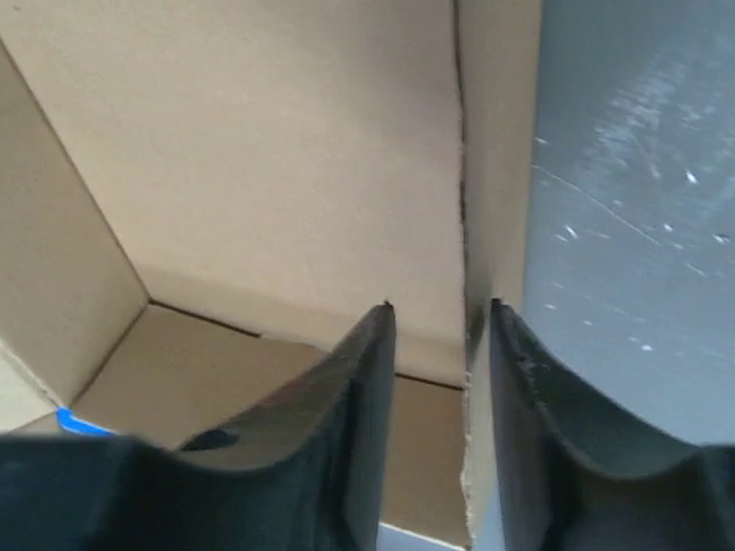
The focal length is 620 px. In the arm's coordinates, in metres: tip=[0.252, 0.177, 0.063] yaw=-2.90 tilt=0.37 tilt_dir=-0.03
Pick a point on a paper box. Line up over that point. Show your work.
Paper box: at (210, 157)
Where the gripper would land: (505, 187)
Error right in the image ≈ -0.103 m
Error up in the image ≈ -0.014 m (measured in the arm's xy plane; from this camera angle, the point appears above the landing spot)
Image right, in the arm's axes = (cos(yaw), sin(yaw)) = (cos(-2.90), sin(-2.90)) = (-0.971, -0.239)
Image up, in the arm's axes = (-sin(yaw), cos(yaw)) = (0.239, -0.971)
Move = error right * image right + error up * image up = -0.103 * (-0.971, -0.239) + (-0.014) * (0.239, -0.971) = (0.097, 0.038) m
Target = tip + move = (0.252, 0.177) + (0.097, 0.038) = (0.349, 0.215) m
Length of the move = sqrt(0.097^2 + 0.038^2) = 0.104 m
Lined up to begin with (within 0.02 m)? 0.104 >= 0.02, so no
